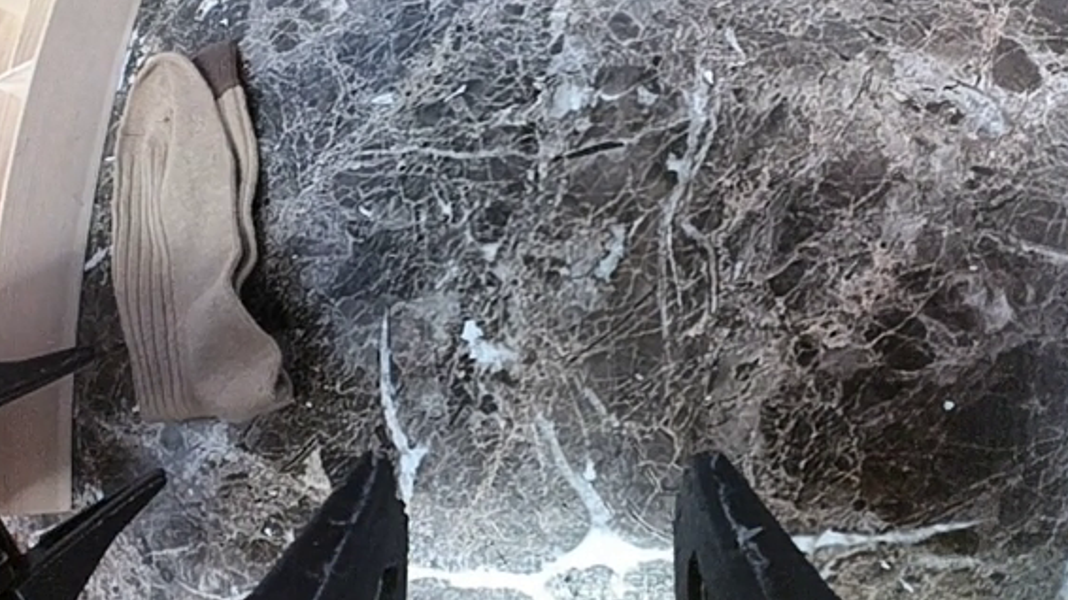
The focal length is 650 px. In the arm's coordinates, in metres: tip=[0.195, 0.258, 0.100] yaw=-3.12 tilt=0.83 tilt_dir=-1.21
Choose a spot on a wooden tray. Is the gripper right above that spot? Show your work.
Wooden tray: at (31, 112)
Where the gripper would land: (664, 393)
Offset right in the image ≈ -0.287 m
Offset up in the image ≈ 0.114 m
Image right, in the arm's axes = (cos(yaw), sin(yaw)) = (cos(-3.12), sin(-3.12)) = (-1.000, -0.022)
Image up, in the arm's axes = (-sin(yaw), cos(yaw)) = (0.022, -1.000)
Move = offset right × image right + offset up × image up = -0.287 × (-1.000, -0.022) + 0.114 × (0.022, -1.000) = (0.290, -0.108) m
Goal = tip + move = (0.195, 0.258) + (0.290, -0.108) = (0.485, 0.150) m
Distance to move = √(0.290² + (-0.108)²) = 0.309 m
Lined up (within 0.02 m)? 0.309 ≥ 0.02, so no
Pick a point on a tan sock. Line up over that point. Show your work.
Tan sock: at (206, 363)
Where the gripper would land: (664, 393)
Offset right in the image ≈ -0.158 m
Offset up in the image ≈ 0.003 m
Image right, in the arm's axes = (cos(yaw), sin(yaw)) = (cos(-3.12), sin(-3.12)) = (-1.000, -0.022)
Image up, in the arm's axes = (-sin(yaw), cos(yaw)) = (0.022, -1.000)
Move = offset right × image right + offset up × image up = -0.158 × (-1.000, -0.022) + 0.003 × (0.022, -1.000) = (0.158, 0.000) m
Goal = tip + move = (0.195, 0.258) + (0.158, 0.000) = (0.353, 0.258) m
Distance to move = √(0.158² + 0.000²) = 0.158 m
Lined up to begin with (within 0.02 m)? 0.158 ≥ 0.02, so no
